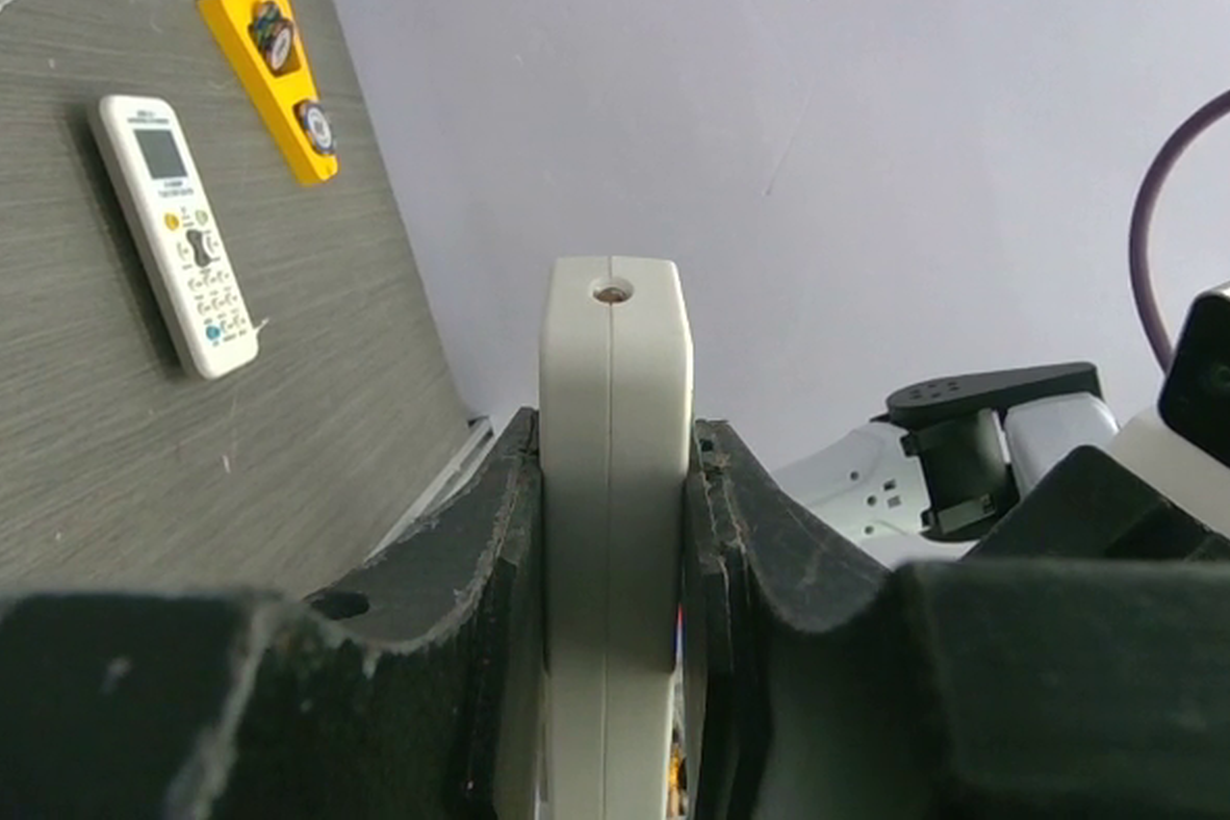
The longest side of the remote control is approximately 13.0 cm.
